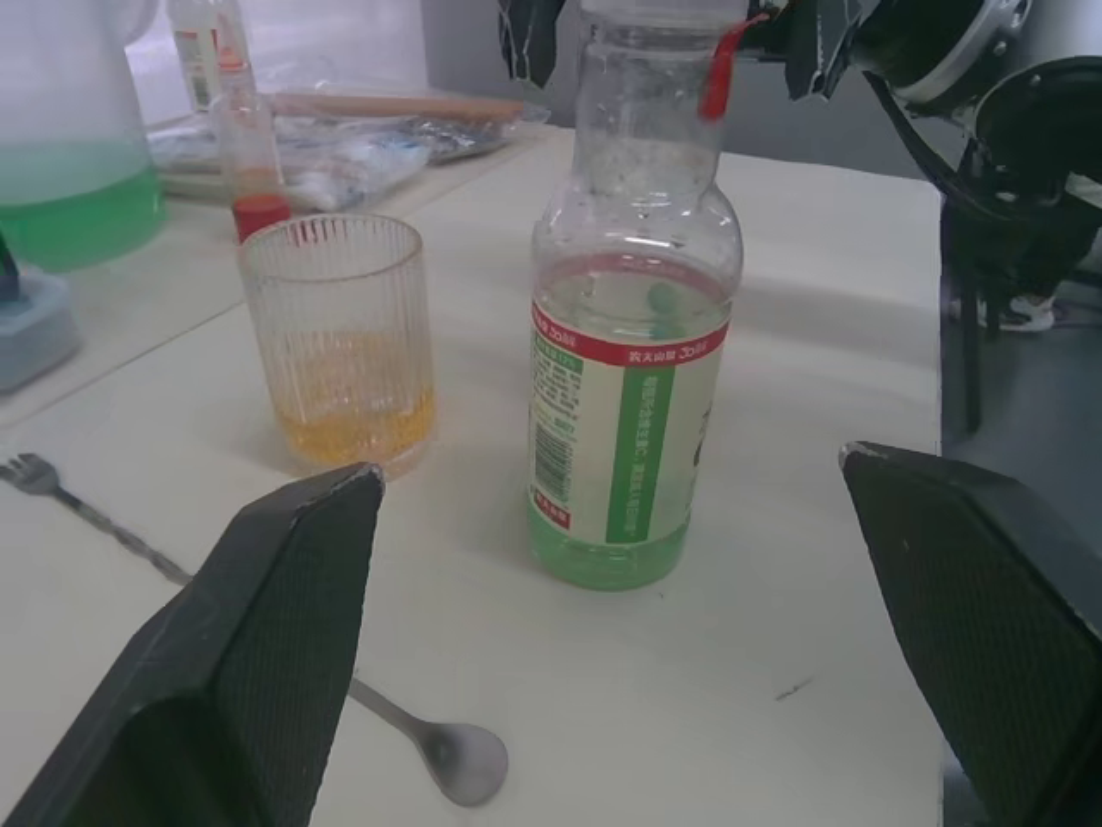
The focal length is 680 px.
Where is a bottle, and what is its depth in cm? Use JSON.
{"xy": [637, 242], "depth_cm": 19.2}
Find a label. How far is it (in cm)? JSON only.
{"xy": [617, 422], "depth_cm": 21.1}
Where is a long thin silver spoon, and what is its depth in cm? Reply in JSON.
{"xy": [465, 757], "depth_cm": 19.0}
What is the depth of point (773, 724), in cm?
20.0
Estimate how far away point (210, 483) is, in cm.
28.5
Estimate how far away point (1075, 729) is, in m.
0.06
